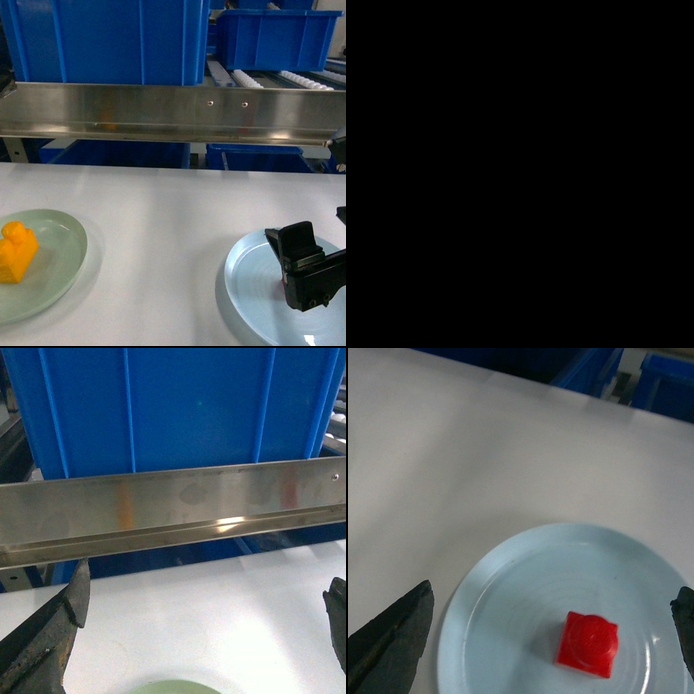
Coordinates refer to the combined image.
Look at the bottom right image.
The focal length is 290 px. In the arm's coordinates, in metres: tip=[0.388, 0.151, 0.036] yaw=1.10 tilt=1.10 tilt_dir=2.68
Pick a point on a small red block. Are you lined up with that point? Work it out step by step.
Small red block: at (587, 644)
Spot straight below the gripper: (542, 649)
Gap right in the image ≈ 0.023 m
Gap up in the image ≈ -0.005 m
Image right, in the arm's axes = (cos(yaw), sin(yaw)) = (cos(1.10), sin(1.10)) = (0.454, 0.891)
Image up, in the arm's axes = (-sin(yaw), cos(yaw)) = (-0.891, 0.454)
Move = gap right × image right + gap up × image up = 0.023 × (0.454, 0.891) + (-0.005) × (-0.891, 0.454) = (0.015, 0.018) m
Goal = tip + move = (0.388, 0.151) + (0.015, 0.018) = (0.403, 0.169) m
Length of the move = √(0.015² + 0.018²) = 0.023 m
Lined up (within 0.02 m)? 0.023 ≥ 0.02, so no
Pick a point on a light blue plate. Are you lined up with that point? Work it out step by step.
Light blue plate: at (530, 593)
Spot straight below the gripper: (542, 649)
Gap right in the image ≈ -0.008 m
Gap up in the image ≈ 0.038 m
Image right, in the arm's axes = (cos(yaw), sin(yaw)) = (cos(1.10), sin(1.10)) = (0.454, 0.891)
Image up, in the arm's axes = (-sin(yaw), cos(yaw)) = (-0.891, 0.454)
Move = gap right × image right + gap up × image up = -0.008 × (0.454, 0.891) + 0.038 × (-0.891, 0.454) = (-0.037, 0.010) m
Goal = tip + move = (0.388, 0.151) + (-0.037, 0.010) = (0.351, 0.161) m
Length of the move = √((-0.037)² + 0.010²) = 0.038 m
Lined up (within 0.02 m)? 0.038 ≥ 0.02, so no
